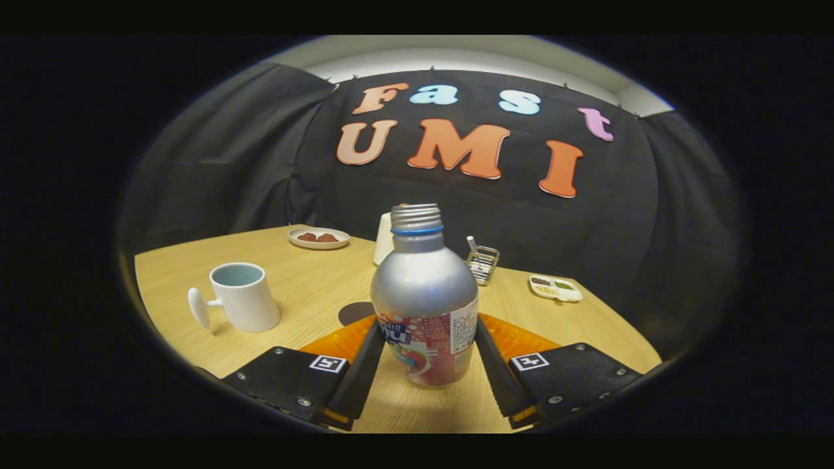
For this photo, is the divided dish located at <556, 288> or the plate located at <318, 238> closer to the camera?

divided dish

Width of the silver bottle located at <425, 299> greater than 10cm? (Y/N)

N

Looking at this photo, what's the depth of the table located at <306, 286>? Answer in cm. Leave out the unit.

35

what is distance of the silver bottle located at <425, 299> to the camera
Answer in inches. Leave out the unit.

4

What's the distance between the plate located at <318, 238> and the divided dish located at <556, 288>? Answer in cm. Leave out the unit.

77

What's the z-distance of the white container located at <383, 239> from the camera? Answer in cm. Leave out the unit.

54

